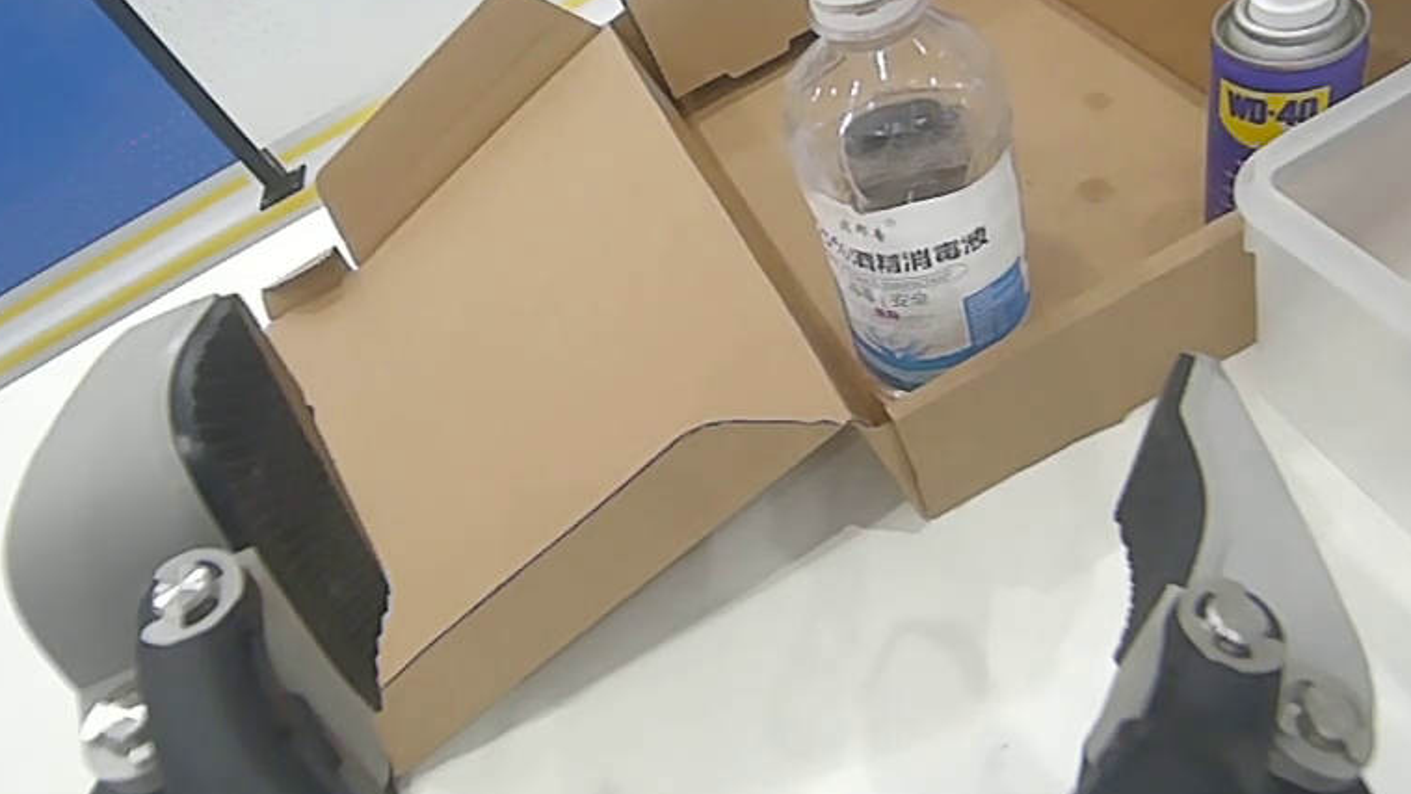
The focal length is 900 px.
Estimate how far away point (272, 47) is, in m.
2.32
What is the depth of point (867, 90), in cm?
23.2
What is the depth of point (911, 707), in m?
0.27
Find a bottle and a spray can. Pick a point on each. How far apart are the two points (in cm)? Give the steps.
Bottle: pixel (893, 110), depth ~ 23.3 cm
Spray can: pixel (1291, 43), depth ~ 26.1 cm
Gap across the image ~ 12.9 cm
Depth gap = 26.1 - 23.3 = 2.8 cm
Distance = sqrt(gap across the image**2 + depth gap**2) = sqrt(12.9**2 + 2.8**2) = 13.2 cm
